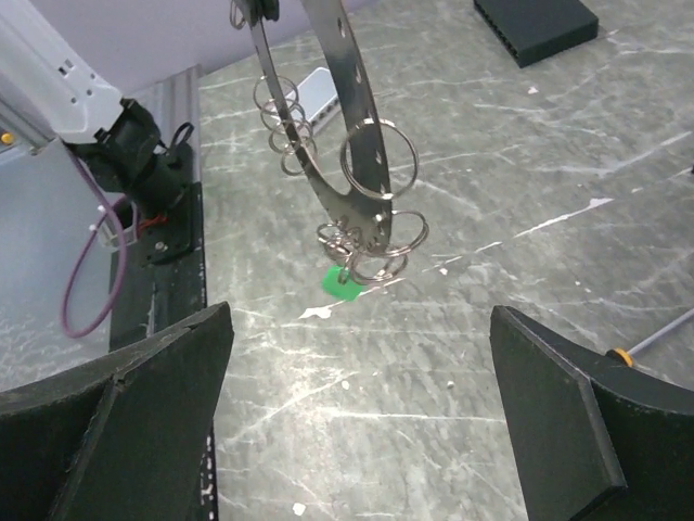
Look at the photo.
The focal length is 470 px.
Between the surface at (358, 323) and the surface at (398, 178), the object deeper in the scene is the surface at (398, 178).
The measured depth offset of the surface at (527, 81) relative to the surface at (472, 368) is 6 in.
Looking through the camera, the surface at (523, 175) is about 19 in away.
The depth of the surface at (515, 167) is 19 in.
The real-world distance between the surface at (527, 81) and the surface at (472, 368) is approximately 14 in.
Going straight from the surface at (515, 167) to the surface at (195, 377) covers 18 in.
